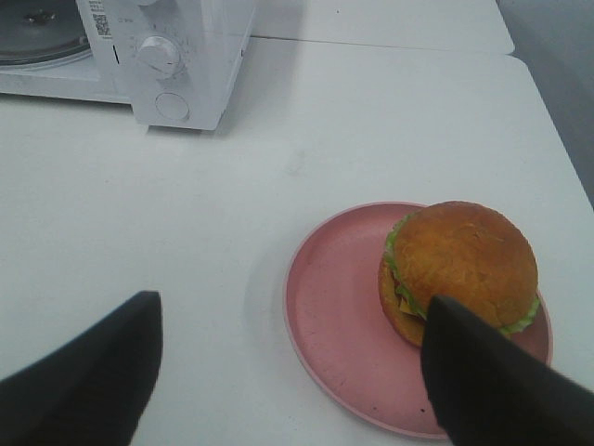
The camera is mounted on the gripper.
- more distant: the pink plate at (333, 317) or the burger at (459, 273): the pink plate
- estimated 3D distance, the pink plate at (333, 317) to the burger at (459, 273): 12.3 cm
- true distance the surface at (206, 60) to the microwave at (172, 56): 3.3 cm
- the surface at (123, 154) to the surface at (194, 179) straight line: 9.0 cm
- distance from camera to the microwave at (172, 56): 44.0 cm
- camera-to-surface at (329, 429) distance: 33.4 cm
